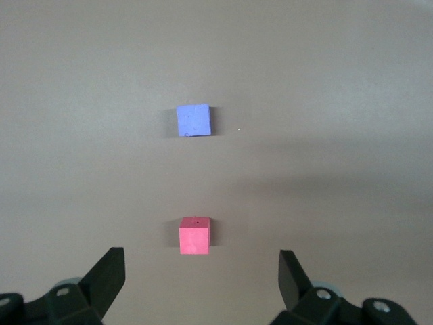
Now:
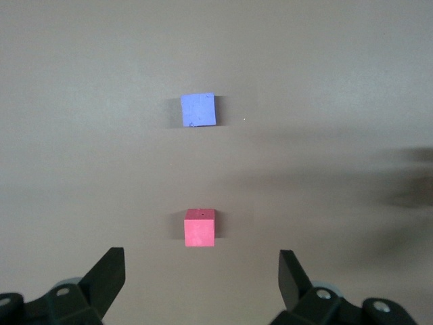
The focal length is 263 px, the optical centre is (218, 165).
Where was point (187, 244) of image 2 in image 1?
[181, 252]
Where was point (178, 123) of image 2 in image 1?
[174, 133]
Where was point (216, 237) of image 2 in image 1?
[211, 245]
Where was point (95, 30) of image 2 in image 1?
[95, 44]
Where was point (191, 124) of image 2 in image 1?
[186, 134]
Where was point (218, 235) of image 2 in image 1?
[212, 243]
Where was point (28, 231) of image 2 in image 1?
[25, 238]
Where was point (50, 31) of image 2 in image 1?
[52, 45]
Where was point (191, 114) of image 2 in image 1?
[186, 124]
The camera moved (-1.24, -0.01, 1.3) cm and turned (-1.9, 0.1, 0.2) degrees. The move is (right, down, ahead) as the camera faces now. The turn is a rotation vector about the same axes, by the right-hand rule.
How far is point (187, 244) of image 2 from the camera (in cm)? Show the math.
Same point in image 1: (181, 252)
Lens distortion: small
Corrected for the turn = (181, 252) rotated by (1.9, -0.1, -0.2) degrees = (181, 243)
Disparity in x = 181 - 187 = -6 px, too small to triangulate
Depth by eye: about 53.8 cm
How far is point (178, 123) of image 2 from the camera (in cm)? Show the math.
Same point in image 1: (174, 133)
Lens distortion: small
Corrected for the turn = (174, 133) rotated by (1.9, -0.1, -0.2) degrees = (173, 124)
Disparity in x = 173 - 178 = -5 px, too small to triangulate
Depth by eye: about 54.8 cm
